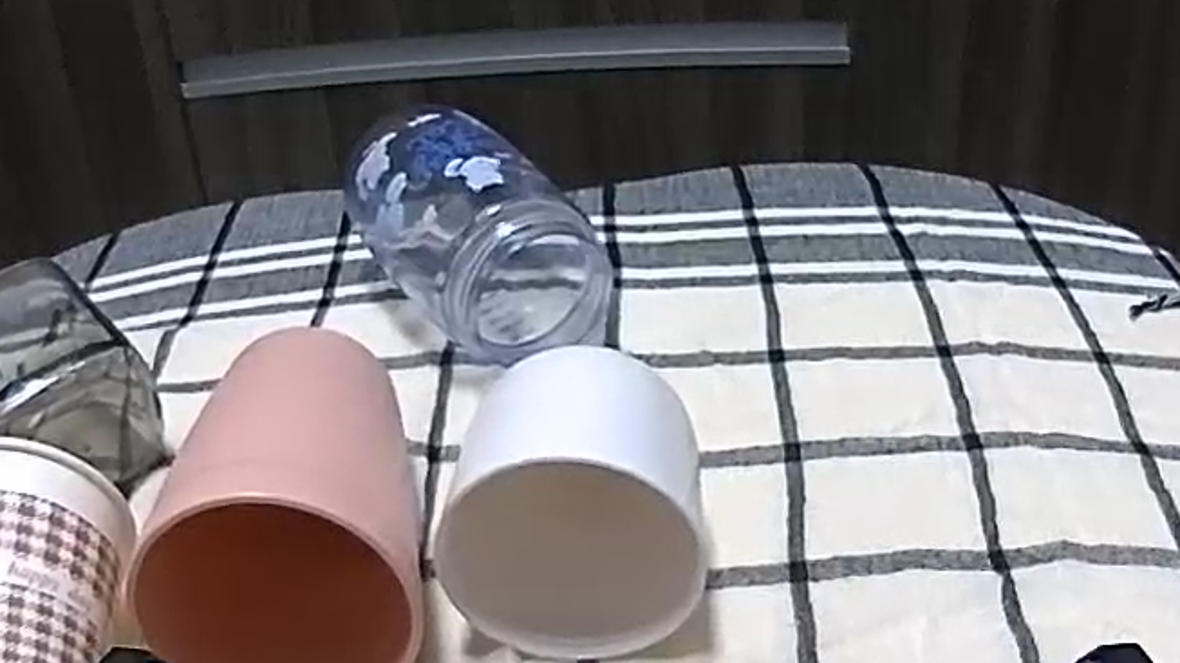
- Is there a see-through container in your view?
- Yes, there is a clear one with blue and white decorations.
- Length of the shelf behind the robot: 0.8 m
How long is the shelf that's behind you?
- 0.8 m
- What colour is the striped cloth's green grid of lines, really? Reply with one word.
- Black
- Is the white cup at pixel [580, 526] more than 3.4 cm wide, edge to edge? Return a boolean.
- true
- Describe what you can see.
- Several cups and a clear jar with blue and white decorations lie on a cream cloth with dark checked lines, in front of a dark wooden surface with a long grey strip on it.
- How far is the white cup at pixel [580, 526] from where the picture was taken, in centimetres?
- about 26.5 cm
